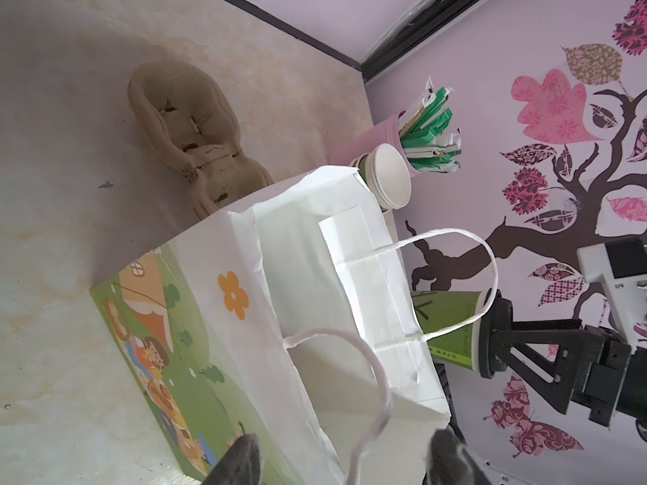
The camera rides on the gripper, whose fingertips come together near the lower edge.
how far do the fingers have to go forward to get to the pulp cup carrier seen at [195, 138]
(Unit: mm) 370 mm
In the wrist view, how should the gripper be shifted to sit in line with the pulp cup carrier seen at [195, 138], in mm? left by 178 mm, then up by 43 mm
